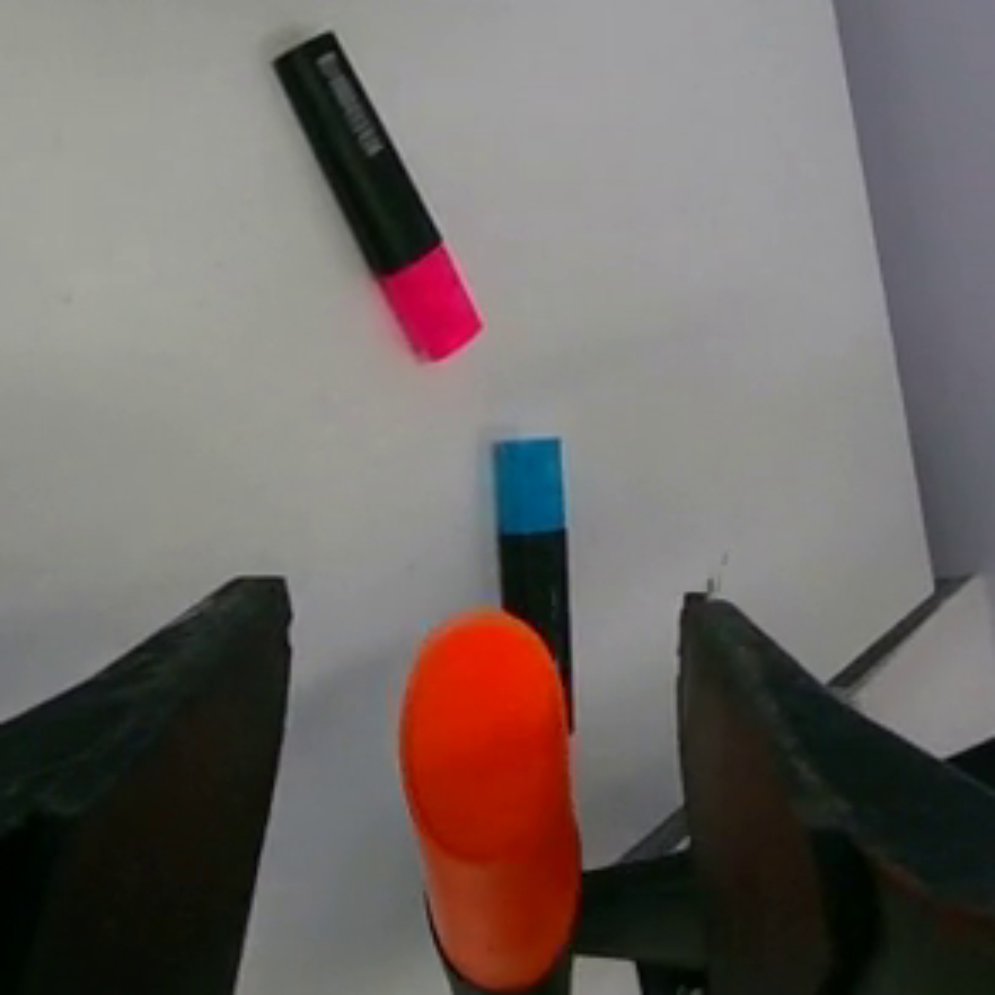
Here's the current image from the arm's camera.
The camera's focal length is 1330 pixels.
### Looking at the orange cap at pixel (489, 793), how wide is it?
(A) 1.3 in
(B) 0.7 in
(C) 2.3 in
(B)

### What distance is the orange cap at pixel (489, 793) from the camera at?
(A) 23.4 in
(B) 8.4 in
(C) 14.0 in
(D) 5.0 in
(D)

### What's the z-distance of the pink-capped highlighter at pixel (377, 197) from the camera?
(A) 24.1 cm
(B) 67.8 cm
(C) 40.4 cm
(C)

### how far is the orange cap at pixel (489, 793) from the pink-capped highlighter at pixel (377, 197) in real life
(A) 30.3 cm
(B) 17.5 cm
(A)

